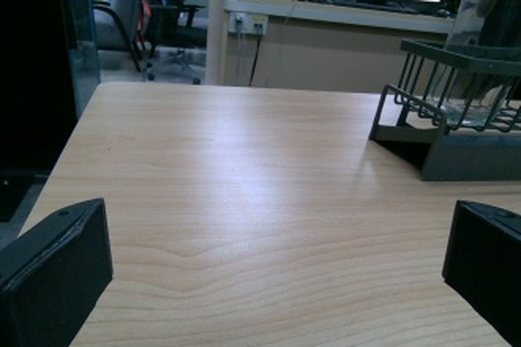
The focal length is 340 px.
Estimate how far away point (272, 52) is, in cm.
156.7
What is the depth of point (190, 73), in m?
3.041
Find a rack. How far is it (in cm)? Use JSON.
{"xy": [520, 144], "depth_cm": 30.0}
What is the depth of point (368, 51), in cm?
164.9
